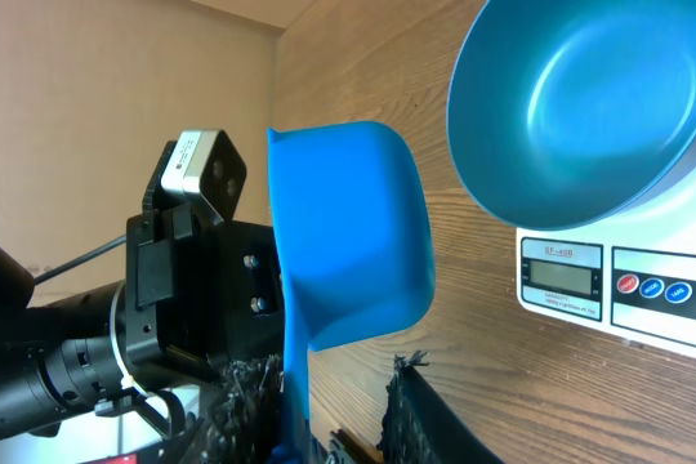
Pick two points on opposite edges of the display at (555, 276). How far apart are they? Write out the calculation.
True size ≈ 4.5 cm
Edge pixels: (531, 272), (591, 282)
Size in pixels = √((591 - 531)² + (282 - 272)²) = 61 px
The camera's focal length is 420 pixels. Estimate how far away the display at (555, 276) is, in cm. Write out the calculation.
Distance = focal length × true size / size in pixels = 420 × 4.5 / 61 = 31.0 cm
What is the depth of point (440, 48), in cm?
47.0
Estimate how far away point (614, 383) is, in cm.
29.9
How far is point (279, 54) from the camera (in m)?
0.939
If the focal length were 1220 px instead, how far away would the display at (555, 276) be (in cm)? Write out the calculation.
Distance = focal length × true size / size in pixels = 1220 × 4.5 / 61 = 90.0 cm
